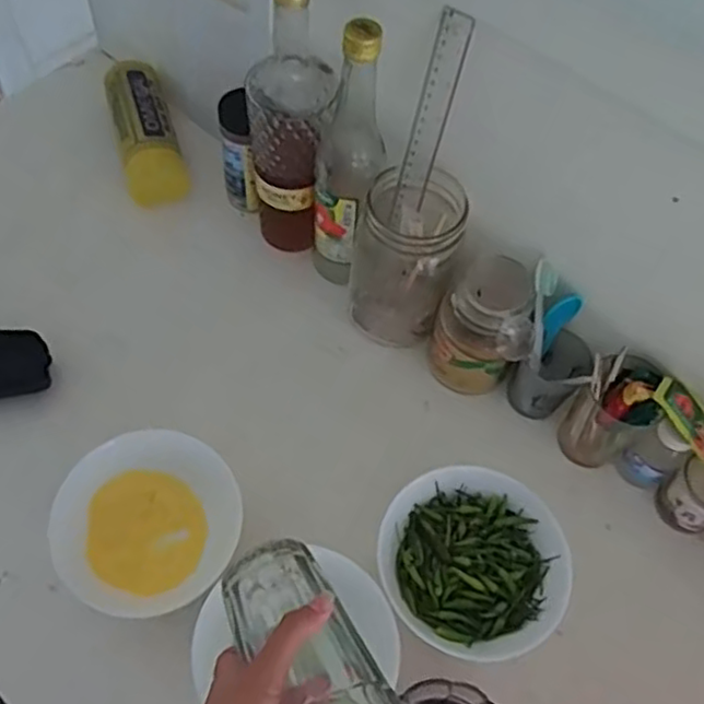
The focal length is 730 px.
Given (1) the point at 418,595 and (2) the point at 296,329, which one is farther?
(2) the point at 296,329

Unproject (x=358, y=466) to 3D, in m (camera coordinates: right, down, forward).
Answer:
(0.006, 0.111, 0.713)

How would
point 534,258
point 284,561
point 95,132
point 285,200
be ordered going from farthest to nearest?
point 95,132 → point 285,200 → point 534,258 → point 284,561

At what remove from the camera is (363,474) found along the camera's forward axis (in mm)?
709

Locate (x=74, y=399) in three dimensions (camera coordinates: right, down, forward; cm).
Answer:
(-25.2, 4.3, 65.1)

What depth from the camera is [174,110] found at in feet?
2.797

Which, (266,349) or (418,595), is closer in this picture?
(418,595)

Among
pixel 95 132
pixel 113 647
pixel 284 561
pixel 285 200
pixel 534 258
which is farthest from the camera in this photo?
pixel 95 132

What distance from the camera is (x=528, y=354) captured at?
63.6cm

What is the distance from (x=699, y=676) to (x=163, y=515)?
1.446ft

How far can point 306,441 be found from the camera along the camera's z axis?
0.719 m

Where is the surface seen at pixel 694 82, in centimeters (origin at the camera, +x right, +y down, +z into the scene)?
(26.5, -20.9, 57.2)

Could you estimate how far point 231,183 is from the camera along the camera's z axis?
74.8 centimetres

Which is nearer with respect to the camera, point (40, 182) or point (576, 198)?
point (576, 198)

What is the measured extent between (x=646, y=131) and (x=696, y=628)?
0.402 m

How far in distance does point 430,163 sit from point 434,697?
40.4 centimetres

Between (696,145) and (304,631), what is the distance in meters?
0.492

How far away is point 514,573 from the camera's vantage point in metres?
0.577

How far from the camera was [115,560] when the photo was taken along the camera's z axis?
57.8 cm

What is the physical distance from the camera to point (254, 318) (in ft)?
2.434

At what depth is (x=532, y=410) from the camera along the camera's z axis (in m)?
0.664

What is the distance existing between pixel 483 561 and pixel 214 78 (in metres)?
0.535

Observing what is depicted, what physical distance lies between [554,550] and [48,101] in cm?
66.8
